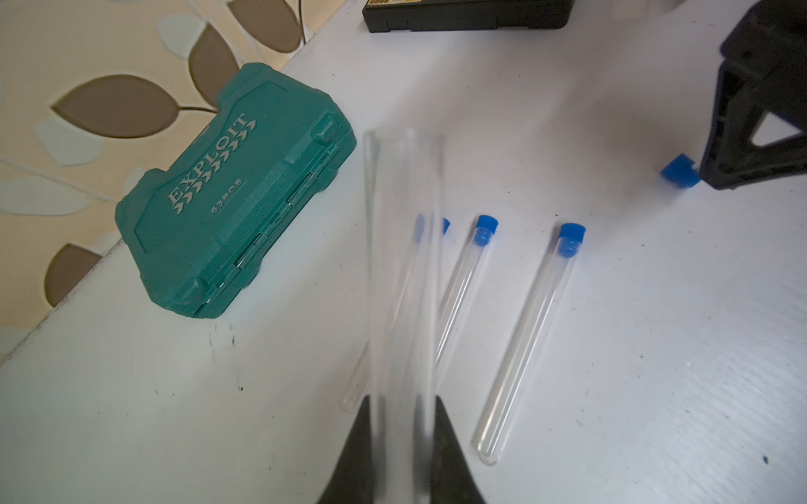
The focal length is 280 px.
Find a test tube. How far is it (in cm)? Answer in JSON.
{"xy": [528, 340], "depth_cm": 19.3}
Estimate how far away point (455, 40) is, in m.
0.321
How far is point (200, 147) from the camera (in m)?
0.305
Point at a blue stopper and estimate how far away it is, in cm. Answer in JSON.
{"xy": [679, 172], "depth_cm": 20.0}
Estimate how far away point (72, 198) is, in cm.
35.5
